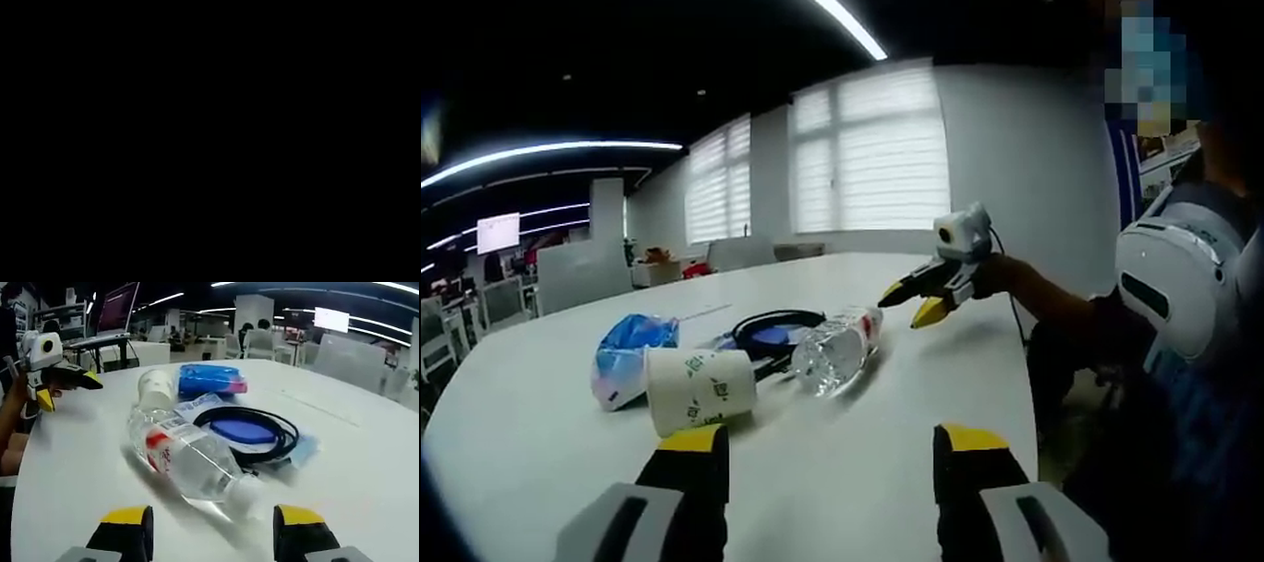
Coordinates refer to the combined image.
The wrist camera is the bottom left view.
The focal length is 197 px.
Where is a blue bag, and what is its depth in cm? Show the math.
Location: (211, 378)
Opposite edges: (179, 380), (245, 380)
Span in pixels = 245 - 179 = 66 px
True span ≈ 12.7 cm
Distance from the camera = focal length × true span / span in pixels = 197 × 12.7 / 66 = 37.9 cm
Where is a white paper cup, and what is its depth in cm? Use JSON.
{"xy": [155, 388], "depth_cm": 29.4}
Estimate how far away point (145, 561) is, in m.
0.070
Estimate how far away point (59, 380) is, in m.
0.287
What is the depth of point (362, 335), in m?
3.648
